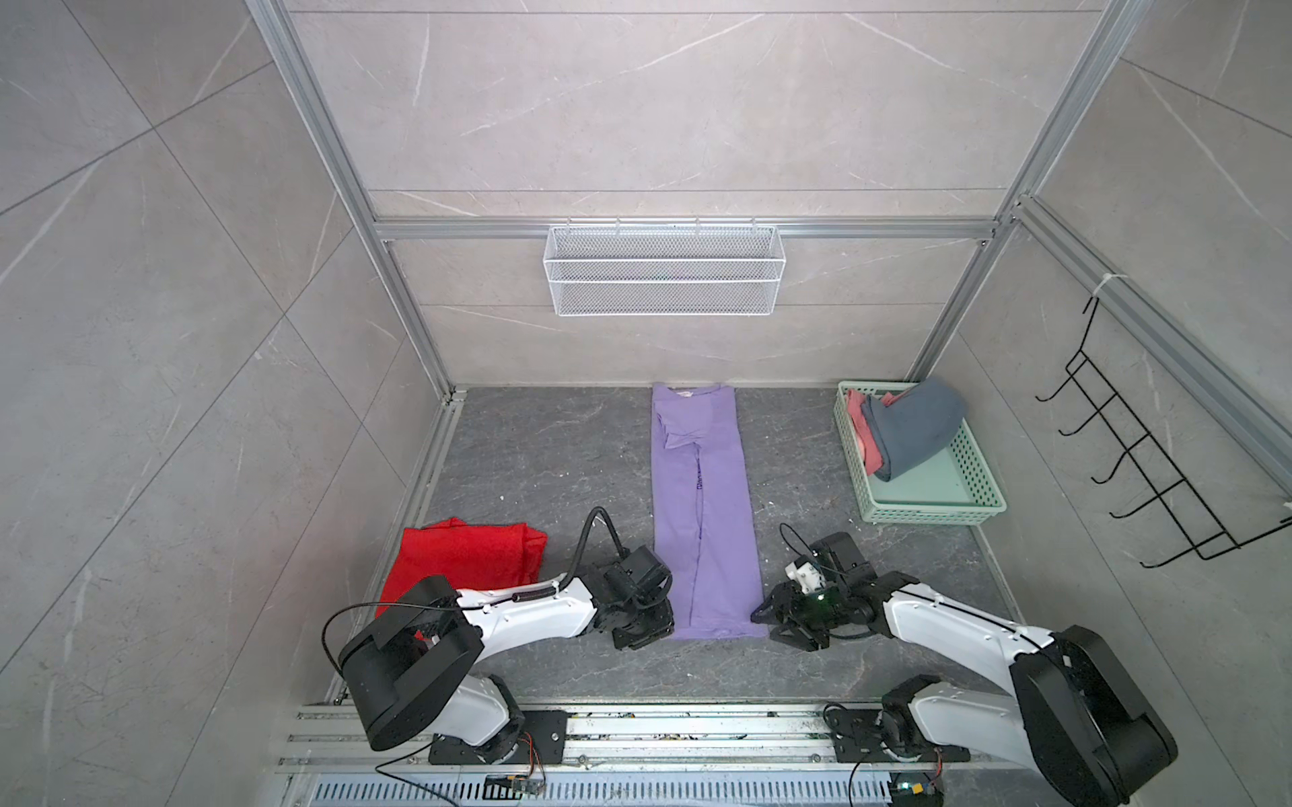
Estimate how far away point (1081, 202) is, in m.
0.79
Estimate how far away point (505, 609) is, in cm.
50.3
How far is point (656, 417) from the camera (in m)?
1.15
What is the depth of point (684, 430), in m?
1.13
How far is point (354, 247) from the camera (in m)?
0.91
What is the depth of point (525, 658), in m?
0.83
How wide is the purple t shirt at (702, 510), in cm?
19.7
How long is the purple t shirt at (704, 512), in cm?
59.2
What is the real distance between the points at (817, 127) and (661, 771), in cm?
104.3
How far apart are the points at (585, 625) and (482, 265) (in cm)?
76.6
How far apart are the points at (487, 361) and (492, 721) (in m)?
0.82
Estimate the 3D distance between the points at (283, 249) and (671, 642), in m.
0.87
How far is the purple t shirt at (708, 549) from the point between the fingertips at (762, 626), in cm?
16.7
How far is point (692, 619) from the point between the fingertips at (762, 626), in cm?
12.0
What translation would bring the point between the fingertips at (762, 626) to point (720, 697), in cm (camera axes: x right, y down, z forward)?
-7.8, 9.7, -4.7
